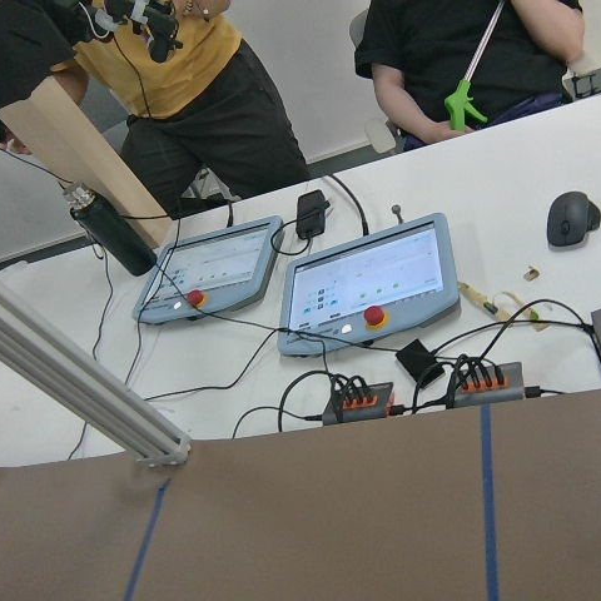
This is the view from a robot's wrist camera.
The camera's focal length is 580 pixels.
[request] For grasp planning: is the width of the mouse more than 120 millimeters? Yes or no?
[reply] no
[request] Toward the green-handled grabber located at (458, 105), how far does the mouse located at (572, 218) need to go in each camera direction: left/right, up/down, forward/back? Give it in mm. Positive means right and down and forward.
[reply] -91, -332, 511
